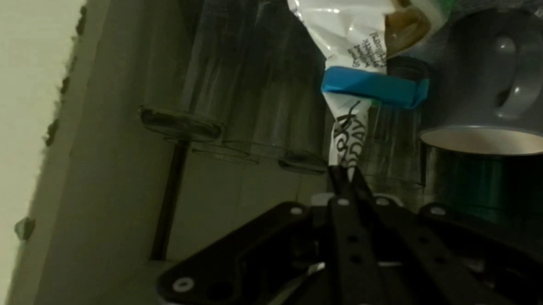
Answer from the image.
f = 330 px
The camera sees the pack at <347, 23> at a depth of 15.7 cm.
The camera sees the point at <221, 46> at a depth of 27.4 cm.
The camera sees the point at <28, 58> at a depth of 13.4 cm.
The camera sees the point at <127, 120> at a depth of 24.6 cm.
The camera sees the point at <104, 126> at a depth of 21.0 cm.
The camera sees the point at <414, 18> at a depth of 15.2 cm.
